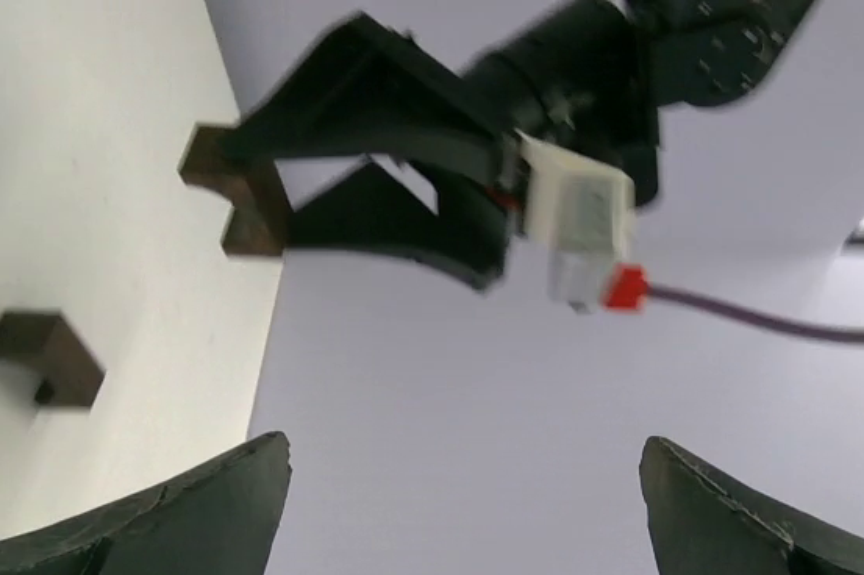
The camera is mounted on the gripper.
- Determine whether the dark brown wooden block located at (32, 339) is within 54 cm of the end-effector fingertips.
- Yep
